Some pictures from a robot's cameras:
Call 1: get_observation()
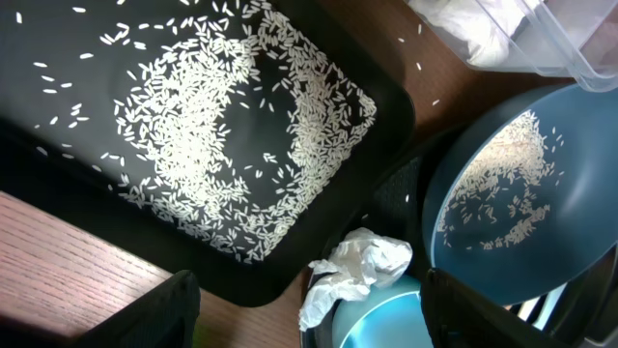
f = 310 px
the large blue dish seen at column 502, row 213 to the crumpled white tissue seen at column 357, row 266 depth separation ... 49 millimetres
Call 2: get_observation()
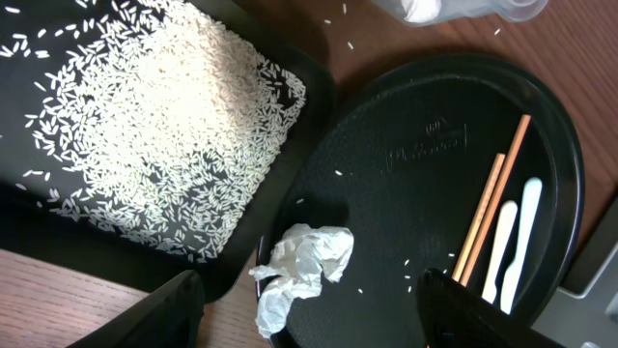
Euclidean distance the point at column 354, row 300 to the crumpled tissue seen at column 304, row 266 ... 102 millimetres
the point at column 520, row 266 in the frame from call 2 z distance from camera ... 358 millimetres
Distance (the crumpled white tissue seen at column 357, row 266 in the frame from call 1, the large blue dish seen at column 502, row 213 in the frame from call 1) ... 154 millimetres
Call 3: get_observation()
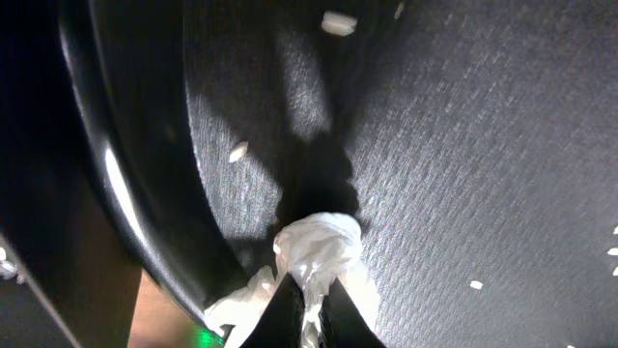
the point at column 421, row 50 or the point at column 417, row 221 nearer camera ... the point at column 421, row 50
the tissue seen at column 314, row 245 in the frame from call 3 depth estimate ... 89 millimetres
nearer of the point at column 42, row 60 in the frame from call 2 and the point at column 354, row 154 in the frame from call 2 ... the point at column 42, row 60 in the frame from call 2
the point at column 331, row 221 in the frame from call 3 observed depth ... 98 millimetres
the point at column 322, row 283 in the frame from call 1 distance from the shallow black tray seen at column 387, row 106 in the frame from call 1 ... 145 millimetres
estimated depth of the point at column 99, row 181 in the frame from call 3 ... 66 millimetres
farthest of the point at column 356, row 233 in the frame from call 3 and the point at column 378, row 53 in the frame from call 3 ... the point at column 356, row 233 in the frame from call 3
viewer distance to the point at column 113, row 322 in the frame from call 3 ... 79 millimetres
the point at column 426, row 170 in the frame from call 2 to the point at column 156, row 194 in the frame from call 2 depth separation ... 64 millimetres
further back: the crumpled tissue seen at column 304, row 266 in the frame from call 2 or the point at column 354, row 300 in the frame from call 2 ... the point at column 354, row 300 in the frame from call 2
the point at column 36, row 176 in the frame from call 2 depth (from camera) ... 204 millimetres
